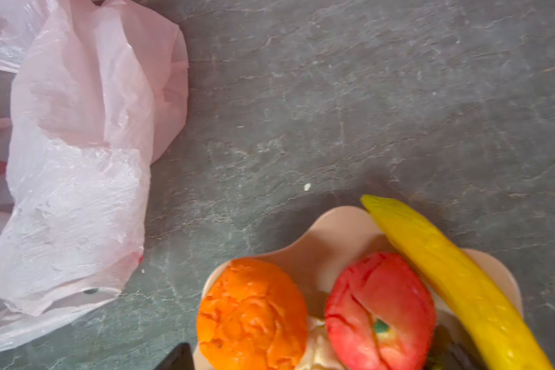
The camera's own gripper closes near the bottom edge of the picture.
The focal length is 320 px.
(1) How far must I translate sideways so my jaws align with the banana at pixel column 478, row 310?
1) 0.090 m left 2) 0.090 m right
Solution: 2)
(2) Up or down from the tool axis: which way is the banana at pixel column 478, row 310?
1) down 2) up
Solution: 1)
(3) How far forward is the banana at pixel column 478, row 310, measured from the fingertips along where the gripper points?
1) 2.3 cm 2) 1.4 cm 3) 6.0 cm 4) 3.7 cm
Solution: 3)
